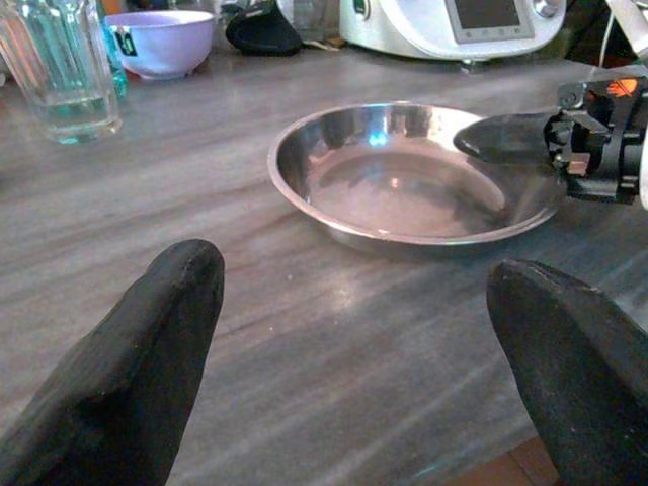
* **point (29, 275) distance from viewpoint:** 0.193 m.
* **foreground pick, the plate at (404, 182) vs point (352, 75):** The plate at (404, 182).
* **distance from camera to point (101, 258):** 0.204 m.
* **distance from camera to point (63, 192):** 0.259 m.
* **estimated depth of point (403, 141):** 0.294 m.
